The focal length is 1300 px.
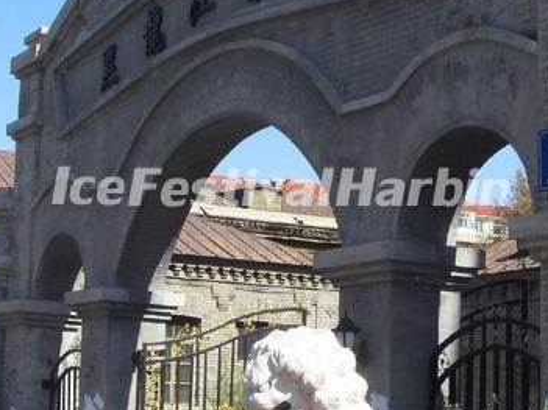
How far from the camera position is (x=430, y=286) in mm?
10676

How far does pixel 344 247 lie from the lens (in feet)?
35.9

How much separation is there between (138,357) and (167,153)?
244cm

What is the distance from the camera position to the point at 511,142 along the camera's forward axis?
9.56m

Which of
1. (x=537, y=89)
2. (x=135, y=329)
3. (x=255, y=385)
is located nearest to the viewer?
(x=255, y=385)

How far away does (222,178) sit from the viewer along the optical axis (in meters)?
48.4

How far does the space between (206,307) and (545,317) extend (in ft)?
57.4

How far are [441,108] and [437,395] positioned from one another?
2.39 metres

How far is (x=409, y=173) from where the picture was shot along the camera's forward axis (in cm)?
1041

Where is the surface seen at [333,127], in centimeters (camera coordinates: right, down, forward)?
(52, -69, 1141)

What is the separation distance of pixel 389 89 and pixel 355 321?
1956 millimetres

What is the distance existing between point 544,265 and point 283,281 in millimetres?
18000

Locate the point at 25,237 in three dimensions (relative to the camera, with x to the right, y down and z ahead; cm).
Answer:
(-328, 43, 1715)

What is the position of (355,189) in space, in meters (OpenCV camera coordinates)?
(0.69, -0.13, 10.99)

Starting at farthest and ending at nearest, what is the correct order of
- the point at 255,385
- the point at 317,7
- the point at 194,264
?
the point at 194,264, the point at 317,7, the point at 255,385

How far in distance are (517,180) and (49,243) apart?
19050 millimetres

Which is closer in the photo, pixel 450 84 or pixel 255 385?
pixel 255 385

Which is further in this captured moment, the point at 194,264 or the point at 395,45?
the point at 194,264

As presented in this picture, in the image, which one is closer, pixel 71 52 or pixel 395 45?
pixel 395 45

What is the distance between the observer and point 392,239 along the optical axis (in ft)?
34.2

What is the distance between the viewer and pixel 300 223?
1274 inches

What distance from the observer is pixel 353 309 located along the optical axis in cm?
1083

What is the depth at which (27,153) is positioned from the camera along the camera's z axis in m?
17.6
